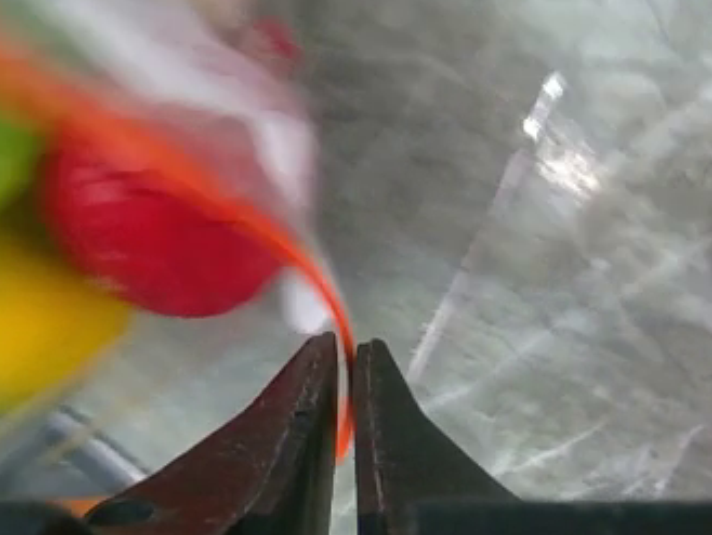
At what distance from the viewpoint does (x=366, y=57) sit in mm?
243

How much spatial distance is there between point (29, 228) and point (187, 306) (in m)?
0.043

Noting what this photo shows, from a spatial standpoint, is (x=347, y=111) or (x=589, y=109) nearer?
(x=589, y=109)

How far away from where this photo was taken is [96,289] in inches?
8.21

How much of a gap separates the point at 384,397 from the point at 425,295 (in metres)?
0.142

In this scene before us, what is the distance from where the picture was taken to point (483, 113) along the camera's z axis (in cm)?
23.1

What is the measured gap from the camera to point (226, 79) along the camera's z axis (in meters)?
0.178

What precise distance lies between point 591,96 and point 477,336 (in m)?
0.078

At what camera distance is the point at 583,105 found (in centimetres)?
21.7

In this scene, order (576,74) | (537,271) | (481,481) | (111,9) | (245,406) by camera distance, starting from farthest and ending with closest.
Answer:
(537,271), (576,74), (111,9), (245,406), (481,481)

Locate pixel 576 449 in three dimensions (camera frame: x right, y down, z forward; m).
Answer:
(0.064, 0.053, 0.246)

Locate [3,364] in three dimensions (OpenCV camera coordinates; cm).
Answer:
(-8.3, 2.3, 20.3)

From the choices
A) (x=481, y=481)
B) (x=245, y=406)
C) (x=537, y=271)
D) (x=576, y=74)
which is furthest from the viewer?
(x=537, y=271)

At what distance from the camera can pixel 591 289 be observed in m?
0.230

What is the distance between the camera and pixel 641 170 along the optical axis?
21.4 cm

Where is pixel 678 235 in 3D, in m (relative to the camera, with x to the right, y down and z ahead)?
(0.082, -0.008, 0.214)

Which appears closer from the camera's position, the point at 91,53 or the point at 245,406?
the point at 245,406

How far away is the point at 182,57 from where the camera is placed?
17.7 centimetres

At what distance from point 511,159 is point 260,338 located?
0.113 m

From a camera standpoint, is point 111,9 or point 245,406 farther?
point 111,9

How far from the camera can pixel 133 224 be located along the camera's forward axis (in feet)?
0.597

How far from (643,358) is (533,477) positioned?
54mm

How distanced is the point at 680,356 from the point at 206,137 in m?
0.135
